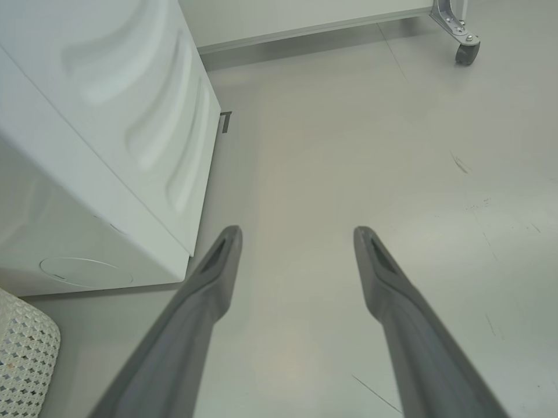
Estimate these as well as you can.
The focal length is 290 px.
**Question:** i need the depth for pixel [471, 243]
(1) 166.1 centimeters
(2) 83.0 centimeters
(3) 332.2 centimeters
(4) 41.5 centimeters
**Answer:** 4

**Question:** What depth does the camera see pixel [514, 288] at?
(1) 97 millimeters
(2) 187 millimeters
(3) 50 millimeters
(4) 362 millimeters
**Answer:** 4

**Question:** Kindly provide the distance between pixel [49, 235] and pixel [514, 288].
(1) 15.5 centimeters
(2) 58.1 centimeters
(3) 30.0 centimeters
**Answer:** 2

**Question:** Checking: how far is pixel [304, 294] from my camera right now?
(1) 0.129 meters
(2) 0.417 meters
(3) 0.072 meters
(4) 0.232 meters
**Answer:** 2

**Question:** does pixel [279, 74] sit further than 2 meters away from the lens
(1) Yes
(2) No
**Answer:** 2

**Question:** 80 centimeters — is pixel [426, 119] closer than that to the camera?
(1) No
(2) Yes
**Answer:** 2

